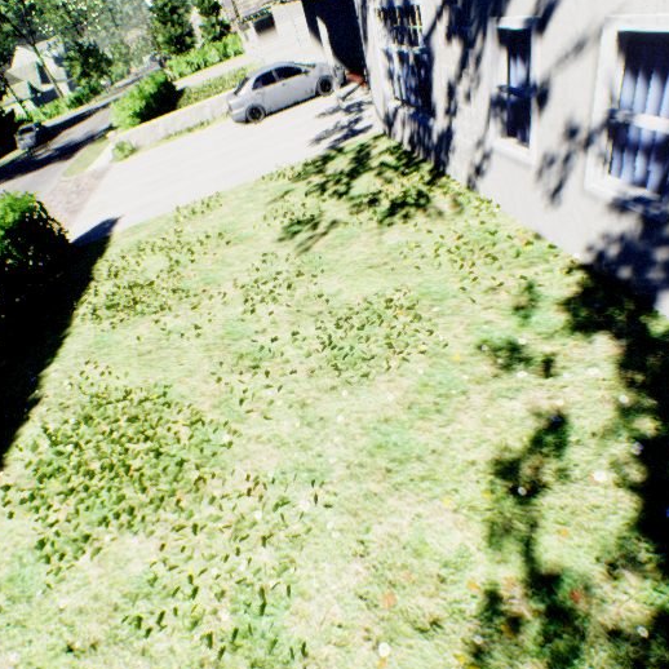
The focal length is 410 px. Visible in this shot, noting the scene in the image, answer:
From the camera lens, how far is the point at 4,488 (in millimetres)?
4972

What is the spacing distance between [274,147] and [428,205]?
25.5ft

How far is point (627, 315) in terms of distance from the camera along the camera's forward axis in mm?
4557

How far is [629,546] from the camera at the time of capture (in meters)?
3.02

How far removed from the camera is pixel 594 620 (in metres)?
2.77

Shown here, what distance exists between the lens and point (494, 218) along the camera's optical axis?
21.6ft

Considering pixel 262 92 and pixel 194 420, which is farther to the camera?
pixel 262 92

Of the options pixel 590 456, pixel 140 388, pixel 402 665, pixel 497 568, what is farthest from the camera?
pixel 140 388

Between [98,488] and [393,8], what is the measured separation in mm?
10177

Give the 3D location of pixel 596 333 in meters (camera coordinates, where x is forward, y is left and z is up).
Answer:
(4.48, -2.74, 0.01)

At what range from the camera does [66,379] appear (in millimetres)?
6563

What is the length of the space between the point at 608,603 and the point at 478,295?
3471mm

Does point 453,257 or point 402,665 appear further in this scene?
point 453,257

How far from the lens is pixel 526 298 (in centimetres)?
514

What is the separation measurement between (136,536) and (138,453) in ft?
3.49

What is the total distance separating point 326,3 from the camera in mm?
17550

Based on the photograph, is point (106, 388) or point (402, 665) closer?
point (402, 665)

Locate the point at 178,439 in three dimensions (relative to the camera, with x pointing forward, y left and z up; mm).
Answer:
(4863, 1874, -1263)

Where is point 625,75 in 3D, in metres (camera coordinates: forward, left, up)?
(4.15, -2.81, 2.50)

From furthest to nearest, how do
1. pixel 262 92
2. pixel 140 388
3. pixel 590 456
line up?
pixel 262 92
pixel 140 388
pixel 590 456

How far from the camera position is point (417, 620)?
2.99 metres

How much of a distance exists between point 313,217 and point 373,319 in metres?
3.70

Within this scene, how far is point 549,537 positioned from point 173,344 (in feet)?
18.0
